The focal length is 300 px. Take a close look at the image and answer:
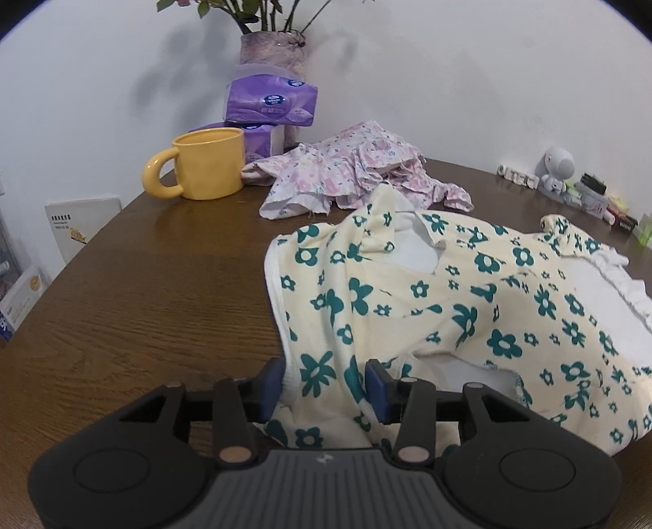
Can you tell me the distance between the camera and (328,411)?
0.485 feet

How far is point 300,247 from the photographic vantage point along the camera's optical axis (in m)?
0.253

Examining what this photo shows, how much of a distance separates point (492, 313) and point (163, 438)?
0.753ft

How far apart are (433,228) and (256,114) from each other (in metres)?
0.298

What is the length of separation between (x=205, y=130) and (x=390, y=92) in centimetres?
40.7

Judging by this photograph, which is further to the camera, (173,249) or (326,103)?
(326,103)

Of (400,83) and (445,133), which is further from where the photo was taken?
(445,133)

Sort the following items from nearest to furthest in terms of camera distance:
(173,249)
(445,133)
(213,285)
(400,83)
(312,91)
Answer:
1. (213,285)
2. (173,249)
3. (312,91)
4. (400,83)
5. (445,133)

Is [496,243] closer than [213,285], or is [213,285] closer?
[213,285]

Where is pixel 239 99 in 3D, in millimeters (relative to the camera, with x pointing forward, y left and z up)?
(353, 123, 278)

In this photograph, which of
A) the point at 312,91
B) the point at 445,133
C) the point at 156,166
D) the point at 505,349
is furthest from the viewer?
the point at 445,133

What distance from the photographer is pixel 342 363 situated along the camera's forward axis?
165 millimetres

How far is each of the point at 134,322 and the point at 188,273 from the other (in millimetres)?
67

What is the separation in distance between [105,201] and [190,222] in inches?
27.63

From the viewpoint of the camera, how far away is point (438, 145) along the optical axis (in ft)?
1.976

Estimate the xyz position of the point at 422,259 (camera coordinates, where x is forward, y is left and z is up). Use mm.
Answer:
(277, -92, 35)

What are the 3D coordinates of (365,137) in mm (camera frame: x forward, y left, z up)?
(453, -65, 263)

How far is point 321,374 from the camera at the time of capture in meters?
0.168

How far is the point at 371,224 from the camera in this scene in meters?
0.268

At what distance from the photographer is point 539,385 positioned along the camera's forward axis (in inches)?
6.80

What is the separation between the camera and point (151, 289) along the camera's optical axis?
0.734ft

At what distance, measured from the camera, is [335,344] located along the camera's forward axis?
0.578 ft

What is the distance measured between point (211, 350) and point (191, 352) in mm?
14
